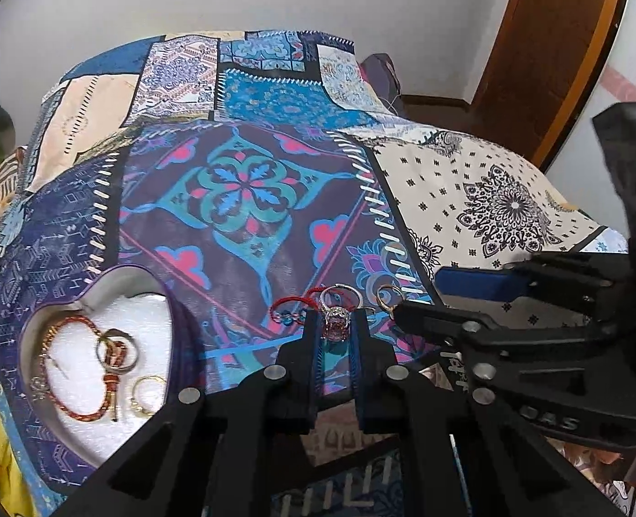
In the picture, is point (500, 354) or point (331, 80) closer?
point (500, 354)

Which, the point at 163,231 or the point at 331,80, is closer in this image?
the point at 163,231

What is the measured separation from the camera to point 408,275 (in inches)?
7.12

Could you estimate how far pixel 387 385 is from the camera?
0.248 ft

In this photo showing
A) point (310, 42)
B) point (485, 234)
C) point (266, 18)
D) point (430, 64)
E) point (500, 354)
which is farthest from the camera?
point (430, 64)

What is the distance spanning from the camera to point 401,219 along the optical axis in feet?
0.652

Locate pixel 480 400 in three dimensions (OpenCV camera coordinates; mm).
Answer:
(44, 40, 61)

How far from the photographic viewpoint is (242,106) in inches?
16.07

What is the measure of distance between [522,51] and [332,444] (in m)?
2.121

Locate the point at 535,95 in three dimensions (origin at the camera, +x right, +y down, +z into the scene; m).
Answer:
(1.334, -1.010, 1.119)

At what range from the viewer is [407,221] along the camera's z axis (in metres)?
0.199

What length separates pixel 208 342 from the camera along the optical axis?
134 millimetres

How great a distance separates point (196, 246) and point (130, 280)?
0.167ft

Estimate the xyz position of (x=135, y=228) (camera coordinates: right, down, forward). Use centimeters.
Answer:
(-12.1, -1.8, 15.6)

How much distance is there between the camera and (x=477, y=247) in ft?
0.644

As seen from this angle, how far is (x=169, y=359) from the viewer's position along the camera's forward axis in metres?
0.094

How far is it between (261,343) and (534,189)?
0.295 m

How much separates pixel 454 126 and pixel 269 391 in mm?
1991

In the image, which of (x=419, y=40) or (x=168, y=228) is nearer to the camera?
(x=168, y=228)

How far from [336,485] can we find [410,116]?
1.838m

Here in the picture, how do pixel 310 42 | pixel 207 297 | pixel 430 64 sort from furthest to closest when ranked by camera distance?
pixel 430 64, pixel 310 42, pixel 207 297

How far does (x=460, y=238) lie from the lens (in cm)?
20.3

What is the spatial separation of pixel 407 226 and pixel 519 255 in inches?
3.58
